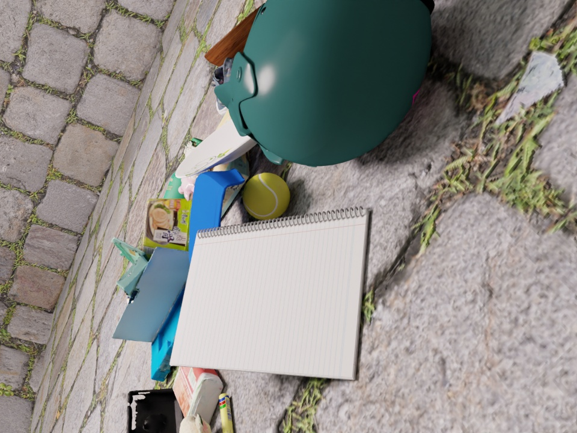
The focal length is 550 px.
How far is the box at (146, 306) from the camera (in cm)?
96.8
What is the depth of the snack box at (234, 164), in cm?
102.8
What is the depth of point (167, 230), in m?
1.018
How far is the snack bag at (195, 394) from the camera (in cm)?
81.7
